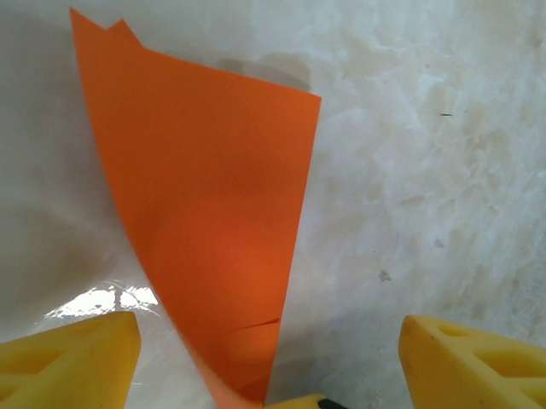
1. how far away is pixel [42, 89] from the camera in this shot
about 86 millimeters
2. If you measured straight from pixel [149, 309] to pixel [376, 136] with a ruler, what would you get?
about 125 millimeters
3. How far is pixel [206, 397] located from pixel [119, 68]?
about 133 millimeters
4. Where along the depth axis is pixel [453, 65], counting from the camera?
about 180 millimeters
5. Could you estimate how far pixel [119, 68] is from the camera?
about 94 millimeters
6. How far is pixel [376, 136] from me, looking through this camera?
about 161 millimeters
